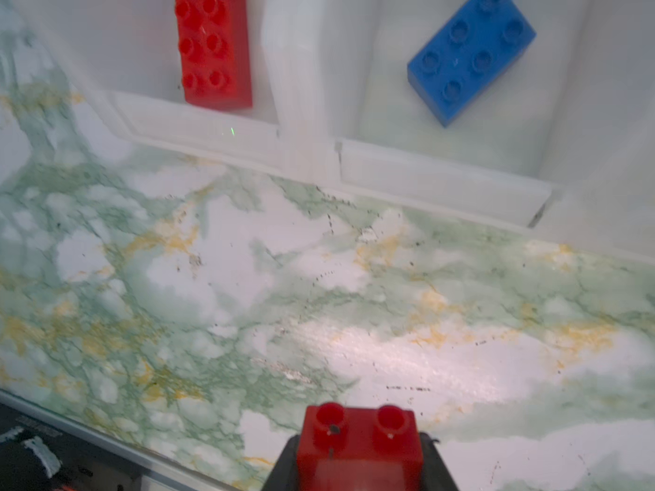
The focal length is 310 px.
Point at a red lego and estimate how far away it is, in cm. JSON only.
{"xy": [213, 45], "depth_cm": 16.9}
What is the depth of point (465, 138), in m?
0.169
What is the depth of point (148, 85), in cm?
18.0
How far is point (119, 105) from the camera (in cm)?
16.2
